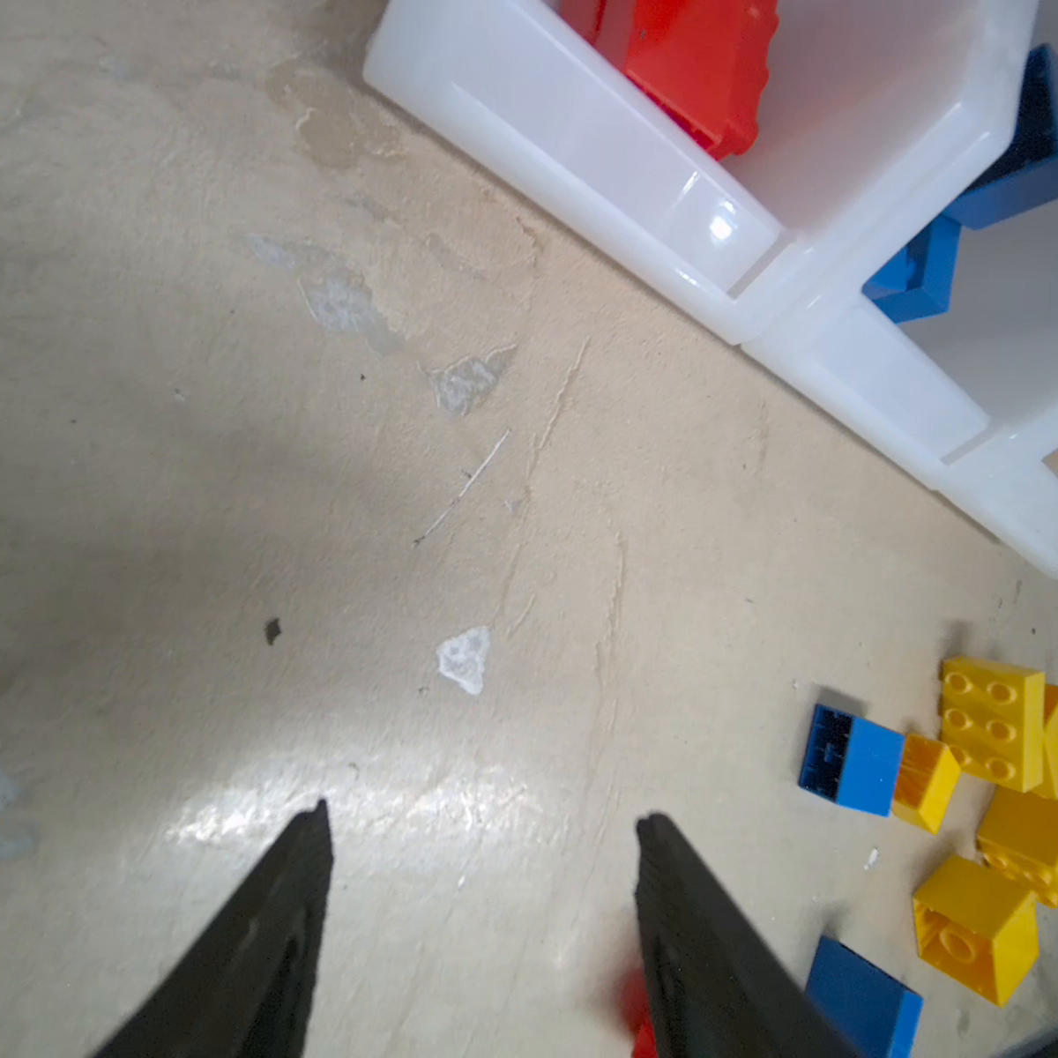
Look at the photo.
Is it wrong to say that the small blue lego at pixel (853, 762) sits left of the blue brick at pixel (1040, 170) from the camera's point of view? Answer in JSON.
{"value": "no"}

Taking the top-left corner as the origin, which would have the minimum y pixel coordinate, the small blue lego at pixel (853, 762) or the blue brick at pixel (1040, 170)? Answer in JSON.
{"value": "the blue brick"}

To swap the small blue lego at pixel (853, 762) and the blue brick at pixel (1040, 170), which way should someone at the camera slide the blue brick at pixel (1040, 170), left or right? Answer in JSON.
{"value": "left"}

